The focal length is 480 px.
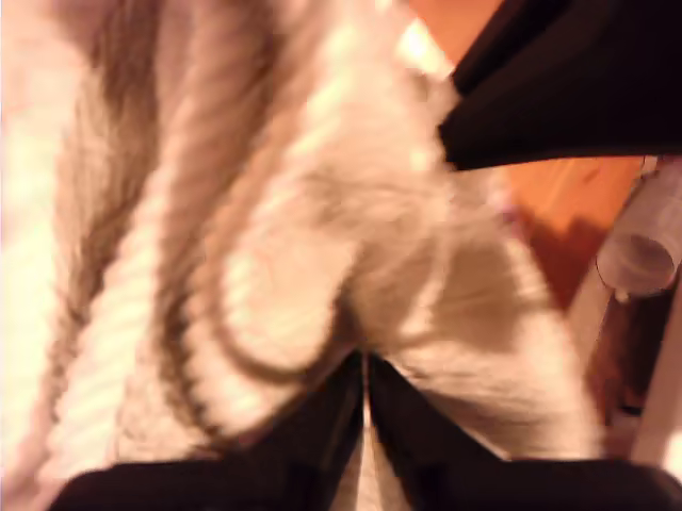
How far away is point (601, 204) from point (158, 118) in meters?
0.260

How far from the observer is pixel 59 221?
10.5 cm

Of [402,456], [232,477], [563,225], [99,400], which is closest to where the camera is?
[232,477]

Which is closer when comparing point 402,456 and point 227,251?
point 402,456

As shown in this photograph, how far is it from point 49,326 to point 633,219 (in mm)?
308

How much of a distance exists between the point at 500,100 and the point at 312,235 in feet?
0.181

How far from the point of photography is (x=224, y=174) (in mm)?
111

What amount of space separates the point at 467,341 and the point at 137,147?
0.302 feet

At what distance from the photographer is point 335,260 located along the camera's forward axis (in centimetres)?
12.3

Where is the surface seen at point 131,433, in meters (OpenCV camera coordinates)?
(-0.049, 0.038, 0.109)

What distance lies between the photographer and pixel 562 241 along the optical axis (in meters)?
0.255

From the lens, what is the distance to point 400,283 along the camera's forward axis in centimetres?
12.5

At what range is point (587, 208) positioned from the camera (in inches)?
10.85

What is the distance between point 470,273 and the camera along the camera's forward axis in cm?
12.7

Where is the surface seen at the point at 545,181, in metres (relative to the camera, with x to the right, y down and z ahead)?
(0.099, -0.043, 0.250)

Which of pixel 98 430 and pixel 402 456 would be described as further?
pixel 98 430

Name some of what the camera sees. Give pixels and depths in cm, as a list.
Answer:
- towel (289, 289): 11.7 cm

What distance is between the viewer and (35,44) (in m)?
0.103
